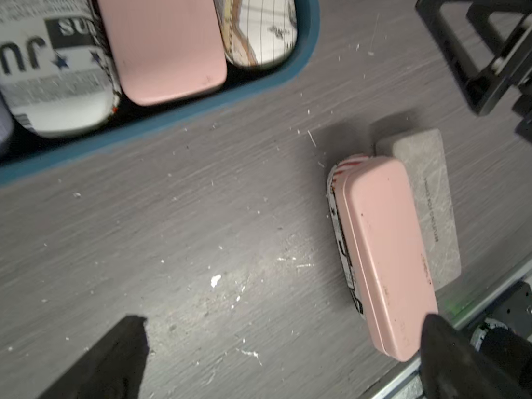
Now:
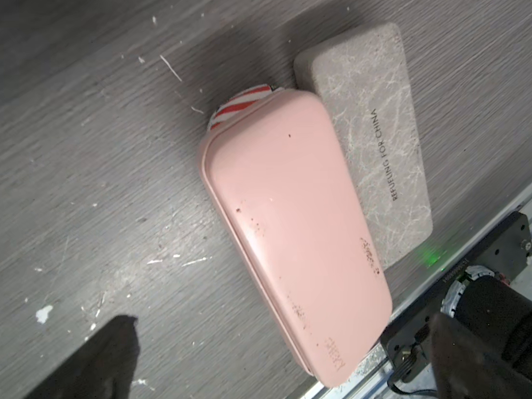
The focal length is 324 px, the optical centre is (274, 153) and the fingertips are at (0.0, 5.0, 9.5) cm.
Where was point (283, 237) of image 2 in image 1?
[381, 239]
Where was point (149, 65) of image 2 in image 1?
[301, 135]
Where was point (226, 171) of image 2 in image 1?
[357, 191]
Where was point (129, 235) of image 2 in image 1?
[271, 236]
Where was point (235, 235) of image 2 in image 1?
[353, 232]
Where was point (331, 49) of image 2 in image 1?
[403, 138]
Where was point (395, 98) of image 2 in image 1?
[437, 172]
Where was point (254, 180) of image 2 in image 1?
[370, 199]
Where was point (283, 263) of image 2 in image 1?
[379, 255]
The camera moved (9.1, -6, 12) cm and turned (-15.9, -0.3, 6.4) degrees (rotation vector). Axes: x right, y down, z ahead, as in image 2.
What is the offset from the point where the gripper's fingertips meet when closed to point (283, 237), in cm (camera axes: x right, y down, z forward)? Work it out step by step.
Same point in image 1: (381, 239)
Lens distortion: small
Corrected for the turn = (381, 239) rotated by (15.9, 0.3, -6.4) degrees = (384, 135)
Shift in y = 135 - 237 = -102 px
Pixels from centre = 135 - 153 = -18 px
Depth = (focal length * move down - pixels from centre * move ahead) / shift = (324 * (-6) - (-18) * 12) / (-102) = (-1944 - (-216)) / (-102) = -1728 / (-102) = 16.9 cm
Right of the camera: about 0.5 cm
Down from the camera: about 4.2 cm
Offset = (right, down, depth) - fingertips = (0.5, 4.2, 16.9) - (0.0, 5.0, 9.5) = (0.5, -0.8, 7.4) cm
If I closed now, would that point be between the fingertips? no
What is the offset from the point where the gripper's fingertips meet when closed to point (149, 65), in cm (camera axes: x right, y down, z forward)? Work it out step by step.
Same point in image 1: (301, 135)
Lens distortion: small
Corrected for the turn = (301, 135) rotated by (15.9, 0.3, -6.4) degrees = (297, 38)
Shift in x = 297 - 149 = 148 px
Pixels from centre = 297 - 274 = 23 px
Depth = (focal length * move right - pixels from centre * move ahead) / shift = (324 * 9.1 - 23 * 12) / 148 = (2948.4 - 276) / 148 = 2672.4 / 148 = 18.1 cm
Right of the camera: about -7.0 cm
Down from the camera: about -4.5 cm
Offset = (right, down, depth) - fingertips = (-7.0, -4.5, 18.1) - (0.0, 5.0, 9.5) = (-7.0, -9.5, 8.6) cm
If I closed now, would that point be between the fingertips? no
